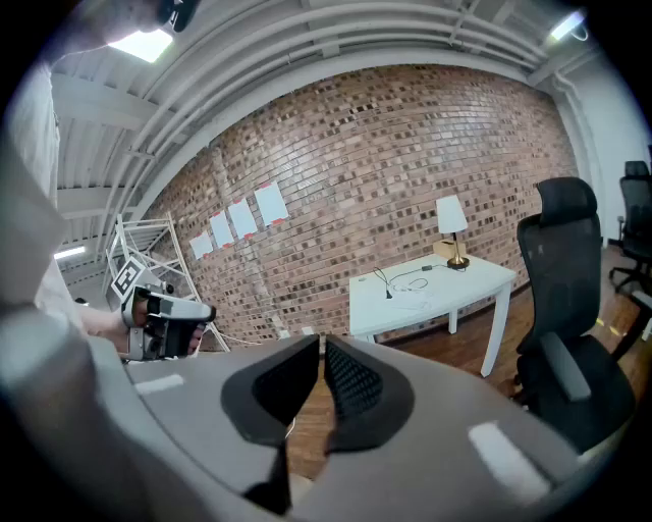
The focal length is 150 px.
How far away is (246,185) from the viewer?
43.78 inches

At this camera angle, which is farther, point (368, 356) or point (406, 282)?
point (406, 282)

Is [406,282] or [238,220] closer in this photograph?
[406,282]

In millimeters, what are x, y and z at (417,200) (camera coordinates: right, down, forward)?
(660, -413, 961)

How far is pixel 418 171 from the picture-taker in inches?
35.97

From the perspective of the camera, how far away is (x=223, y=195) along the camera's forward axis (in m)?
1.157

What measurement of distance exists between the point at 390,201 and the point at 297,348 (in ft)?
3.687

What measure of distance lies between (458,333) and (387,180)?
4.655 ft

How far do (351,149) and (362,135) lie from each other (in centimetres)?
13.8

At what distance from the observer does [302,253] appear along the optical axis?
1.172 m

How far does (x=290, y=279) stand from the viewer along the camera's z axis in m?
1.236

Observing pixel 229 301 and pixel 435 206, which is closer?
pixel 435 206

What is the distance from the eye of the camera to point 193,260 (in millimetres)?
1366

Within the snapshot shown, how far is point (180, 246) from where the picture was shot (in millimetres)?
1358

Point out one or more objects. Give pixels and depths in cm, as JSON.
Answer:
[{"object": "small white-shaded table lamp", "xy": [450, 218], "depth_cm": 63.7}, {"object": "red-brown brick wall", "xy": [408, 142], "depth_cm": 87.4}]

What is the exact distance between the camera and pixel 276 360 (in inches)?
2.66

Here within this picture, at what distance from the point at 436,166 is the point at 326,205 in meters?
0.875

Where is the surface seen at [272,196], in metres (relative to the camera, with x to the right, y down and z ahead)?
(-0.398, -0.478, 1.104)
